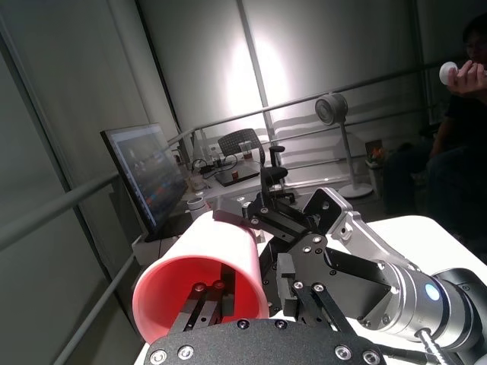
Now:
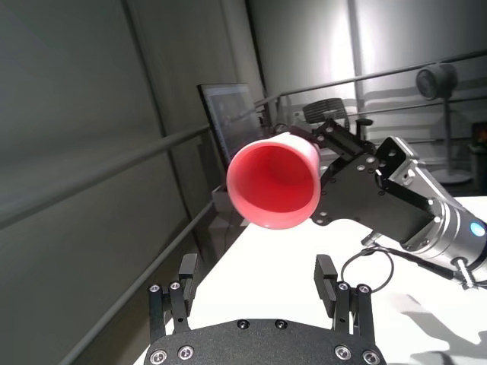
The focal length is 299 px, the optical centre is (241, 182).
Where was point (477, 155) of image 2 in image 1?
[373, 170]
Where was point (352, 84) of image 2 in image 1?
[261, 114]
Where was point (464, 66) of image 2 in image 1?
[351, 95]
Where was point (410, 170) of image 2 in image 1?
[347, 224]
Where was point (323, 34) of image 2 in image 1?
[228, 70]
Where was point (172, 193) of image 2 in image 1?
[83, 253]
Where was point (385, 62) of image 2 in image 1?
[287, 93]
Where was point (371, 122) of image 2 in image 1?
[283, 148]
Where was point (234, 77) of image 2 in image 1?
[144, 114]
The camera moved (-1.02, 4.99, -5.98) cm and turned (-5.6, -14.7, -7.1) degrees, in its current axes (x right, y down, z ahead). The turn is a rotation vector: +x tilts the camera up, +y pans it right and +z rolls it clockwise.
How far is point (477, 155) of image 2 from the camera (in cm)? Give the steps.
In image 1: (373, 170)
Lens distortion: small
Corrected for the turn = (373, 170) rotated by (5.6, 14.7, 7.1) degrees = (483, 161)
Parallax in x = 483 − 477 = 6 px, too small to triangulate
Estimated depth ≈ 234.5 cm
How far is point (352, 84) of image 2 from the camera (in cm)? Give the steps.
In image 1: (261, 114)
Lens distortion: small
Corrected for the turn = (261, 114) rotated by (5.6, 14.7, 7.1) degrees = (354, 86)
Parallax in x = 354 − 352 = 2 px, too small to triangulate
Estimated depth ≈ 296.0 cm
